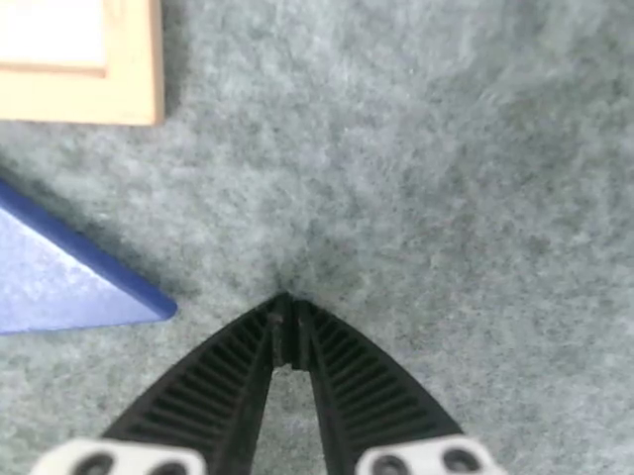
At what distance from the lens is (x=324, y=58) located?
108mm

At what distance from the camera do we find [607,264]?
12.6cm

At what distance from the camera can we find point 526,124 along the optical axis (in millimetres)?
115

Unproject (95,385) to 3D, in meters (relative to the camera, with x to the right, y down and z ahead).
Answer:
(-0.063, 0.044, 0.132)

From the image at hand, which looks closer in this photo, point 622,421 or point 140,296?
point 140,296

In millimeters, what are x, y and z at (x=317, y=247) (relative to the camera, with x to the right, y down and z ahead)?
(1, 4, 122)

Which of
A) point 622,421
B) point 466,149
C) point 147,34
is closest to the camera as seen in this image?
point 147,34

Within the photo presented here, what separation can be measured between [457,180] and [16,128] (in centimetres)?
11.1

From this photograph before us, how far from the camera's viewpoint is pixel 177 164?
0.114 meters

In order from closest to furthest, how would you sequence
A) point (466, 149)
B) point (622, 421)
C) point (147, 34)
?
1. point (147, 34)
2. point (466, 149)
3. point (622, 421)

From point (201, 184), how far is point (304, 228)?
0.095 feet

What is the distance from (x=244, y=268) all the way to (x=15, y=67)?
0.230ft

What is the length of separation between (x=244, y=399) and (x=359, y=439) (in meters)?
0.024

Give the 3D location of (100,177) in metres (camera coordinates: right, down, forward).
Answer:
(-0.054, -0.014, 0.114)

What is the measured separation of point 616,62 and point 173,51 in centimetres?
10.8

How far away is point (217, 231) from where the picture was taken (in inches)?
4.70

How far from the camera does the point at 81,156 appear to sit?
0.113 m

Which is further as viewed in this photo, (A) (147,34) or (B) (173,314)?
(B) (173,314)

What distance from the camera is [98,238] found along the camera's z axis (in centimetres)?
11.9

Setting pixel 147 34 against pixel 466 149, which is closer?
pixel 147 34

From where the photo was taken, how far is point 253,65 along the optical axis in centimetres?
10.8

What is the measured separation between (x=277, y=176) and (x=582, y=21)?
0.272 ft

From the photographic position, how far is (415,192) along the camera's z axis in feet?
0.389
